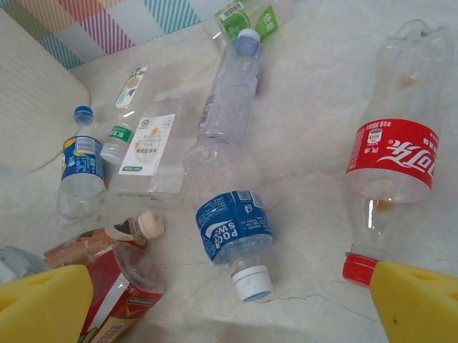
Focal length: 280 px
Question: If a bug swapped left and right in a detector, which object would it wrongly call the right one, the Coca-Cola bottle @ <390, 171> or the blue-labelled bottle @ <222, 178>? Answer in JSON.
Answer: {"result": "the blue-labelled bottle"}

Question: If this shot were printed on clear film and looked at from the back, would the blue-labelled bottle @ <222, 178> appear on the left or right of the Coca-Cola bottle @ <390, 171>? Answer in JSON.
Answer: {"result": "right"}

